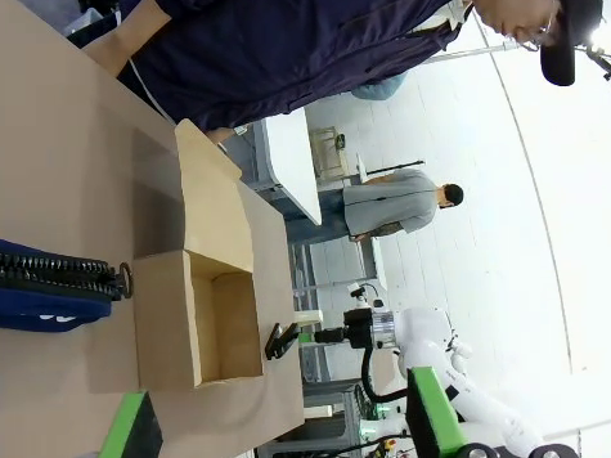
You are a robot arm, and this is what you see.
> Quick one: depth of the point at (458,63) (cm)?
467.3 centimeters.
> Could you estimate how far the point at (84,386) is from the camera (cm)?
46.2 centimeters.
> The point at (506,120) is how far from the camera (cm)?
437.9 centimeters.
> Quick one: depth of the point at (30,192) (cm)?
44.0 centimeters.
